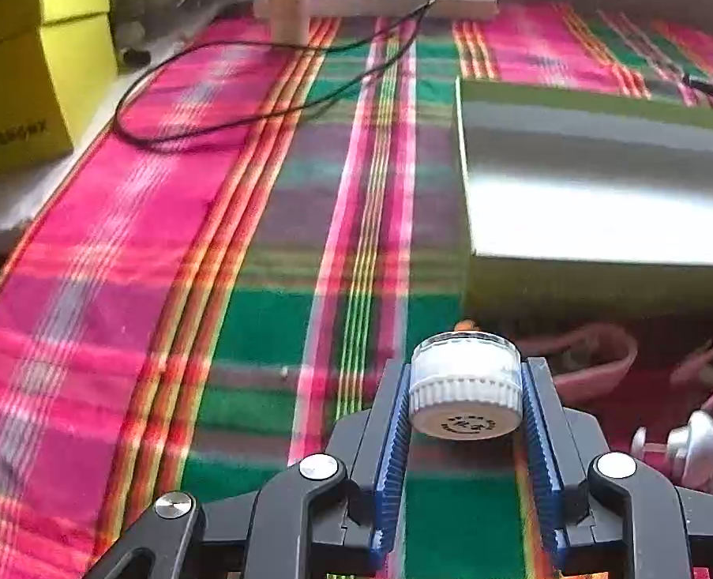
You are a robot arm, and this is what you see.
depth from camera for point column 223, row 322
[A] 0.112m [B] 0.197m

[B]

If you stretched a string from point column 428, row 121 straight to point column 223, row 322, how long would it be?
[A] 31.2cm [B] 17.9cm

[B]

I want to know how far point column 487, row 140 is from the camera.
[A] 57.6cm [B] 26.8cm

[B]

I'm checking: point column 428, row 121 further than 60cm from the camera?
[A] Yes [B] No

[B]

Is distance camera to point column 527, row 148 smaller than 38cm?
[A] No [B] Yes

[B]

